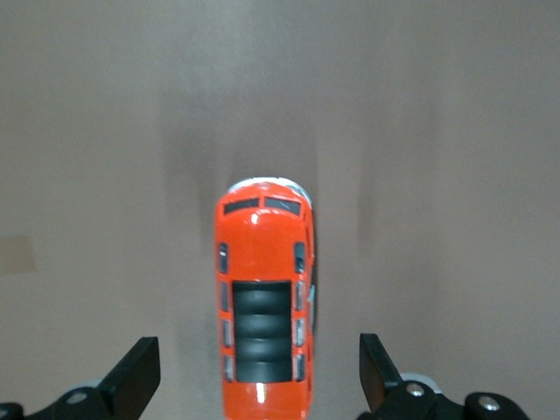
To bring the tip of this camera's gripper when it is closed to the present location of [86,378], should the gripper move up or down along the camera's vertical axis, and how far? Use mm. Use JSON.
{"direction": "down", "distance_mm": 43}

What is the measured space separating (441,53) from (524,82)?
0.051 meters

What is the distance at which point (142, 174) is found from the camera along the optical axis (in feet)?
0.645

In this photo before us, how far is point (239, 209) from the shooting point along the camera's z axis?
0.157 metres

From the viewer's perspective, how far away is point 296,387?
0.538 feet

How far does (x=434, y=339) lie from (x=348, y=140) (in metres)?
0.136

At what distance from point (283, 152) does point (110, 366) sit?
0.173 metres

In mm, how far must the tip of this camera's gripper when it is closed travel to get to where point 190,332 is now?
68

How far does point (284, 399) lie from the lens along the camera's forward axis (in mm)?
164

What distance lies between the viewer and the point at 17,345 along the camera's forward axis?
0.693ft

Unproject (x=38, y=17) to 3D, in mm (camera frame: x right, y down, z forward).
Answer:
(-133, -108, 184)

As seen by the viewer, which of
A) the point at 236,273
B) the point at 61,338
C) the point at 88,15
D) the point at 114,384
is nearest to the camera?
the point at 114,384

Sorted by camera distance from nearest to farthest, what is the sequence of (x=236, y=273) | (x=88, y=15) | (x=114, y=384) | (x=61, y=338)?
(x=114, y=384)
(x=236, y=273)
(x=88, y=15)
(x=61, y=338)

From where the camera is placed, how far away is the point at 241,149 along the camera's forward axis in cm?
19.5

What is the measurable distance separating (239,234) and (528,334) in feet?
0.643

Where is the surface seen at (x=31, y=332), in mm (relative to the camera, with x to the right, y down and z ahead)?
(-157, 74, 210)

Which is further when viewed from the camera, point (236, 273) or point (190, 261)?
point (190, 261)

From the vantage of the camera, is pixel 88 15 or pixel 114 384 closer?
pixel 114 384

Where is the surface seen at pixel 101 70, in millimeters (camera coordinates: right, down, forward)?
(-101, -80, 188)

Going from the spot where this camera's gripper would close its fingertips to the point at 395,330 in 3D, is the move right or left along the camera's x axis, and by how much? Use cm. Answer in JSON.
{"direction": "right", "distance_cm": 8.1}

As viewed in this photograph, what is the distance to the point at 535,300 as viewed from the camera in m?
0.209

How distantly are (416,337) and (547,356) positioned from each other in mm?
85

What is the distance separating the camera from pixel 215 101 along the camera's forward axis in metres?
0.191

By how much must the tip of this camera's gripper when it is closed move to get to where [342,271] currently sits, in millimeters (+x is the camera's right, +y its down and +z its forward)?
(47, -27, 41)

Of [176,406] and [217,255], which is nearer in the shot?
[217,255]

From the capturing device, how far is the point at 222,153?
19.5 centimetres

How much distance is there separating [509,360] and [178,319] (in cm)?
21.1
